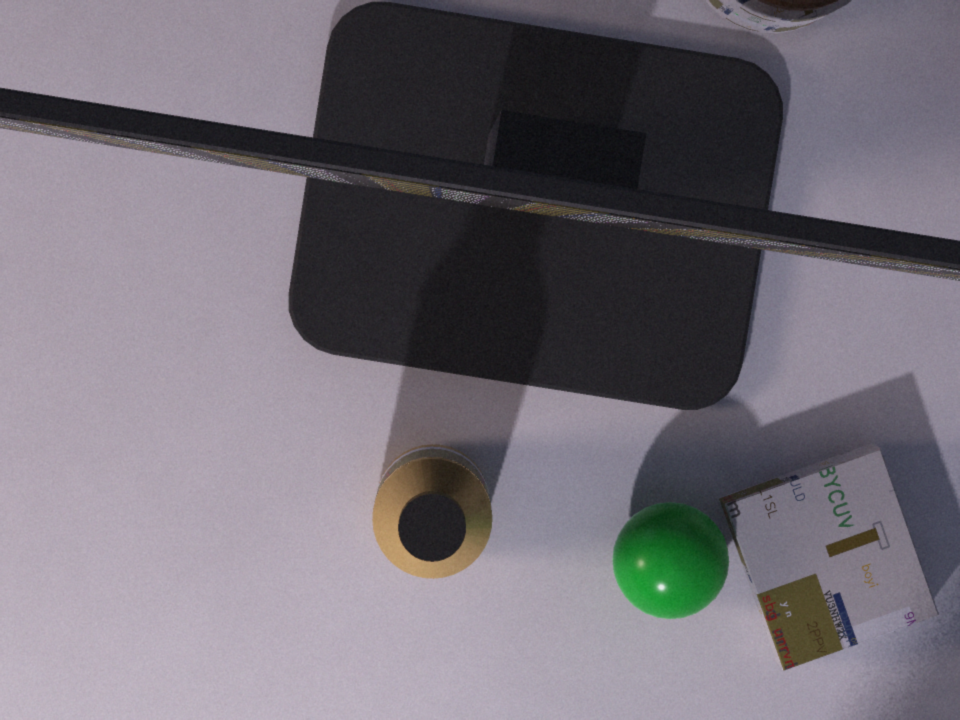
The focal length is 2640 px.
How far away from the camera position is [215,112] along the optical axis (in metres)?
1.265

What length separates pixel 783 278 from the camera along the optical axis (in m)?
1.273

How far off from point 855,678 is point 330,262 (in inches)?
12.78

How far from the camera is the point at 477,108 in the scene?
49.46 inches

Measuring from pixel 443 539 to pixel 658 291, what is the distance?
7.15 inches

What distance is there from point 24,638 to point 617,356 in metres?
0.317

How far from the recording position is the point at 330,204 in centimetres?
125.8

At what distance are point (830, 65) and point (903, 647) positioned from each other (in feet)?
0.931

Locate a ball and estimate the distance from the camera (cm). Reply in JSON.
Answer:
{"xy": [670, 560], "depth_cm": 122.4}

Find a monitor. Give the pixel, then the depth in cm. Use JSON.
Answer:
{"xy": [514, 262], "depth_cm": 126.0}

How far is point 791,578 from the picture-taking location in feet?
4.104

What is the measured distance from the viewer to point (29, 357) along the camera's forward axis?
1269 mm

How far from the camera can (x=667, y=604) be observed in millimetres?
1231

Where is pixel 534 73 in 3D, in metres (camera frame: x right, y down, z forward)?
(0.026, -0.136, 1.256)

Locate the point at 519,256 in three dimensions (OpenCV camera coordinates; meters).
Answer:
(0.019, -0.049, 1.260)

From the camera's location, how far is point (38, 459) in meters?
1.272
